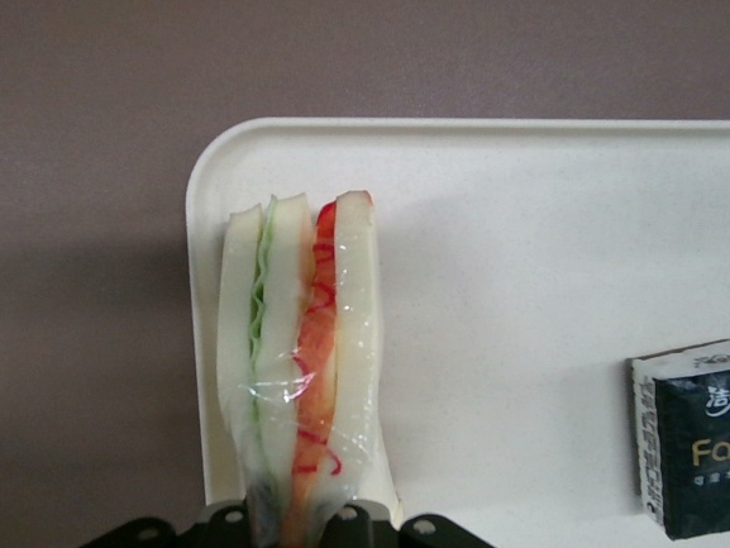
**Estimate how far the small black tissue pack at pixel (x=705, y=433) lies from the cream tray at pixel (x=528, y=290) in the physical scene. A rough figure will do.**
9 centimeters

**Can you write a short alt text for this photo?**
A gripper's dark jaws at a plastic-wrapped sandwich on a cream tray, with a dark tissue pack at the right edge.

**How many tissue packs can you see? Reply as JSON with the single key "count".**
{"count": 1}

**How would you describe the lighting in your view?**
The lighting is soft and rather dim, with a few bright glints on the clear plastic wrap.

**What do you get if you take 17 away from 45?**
28

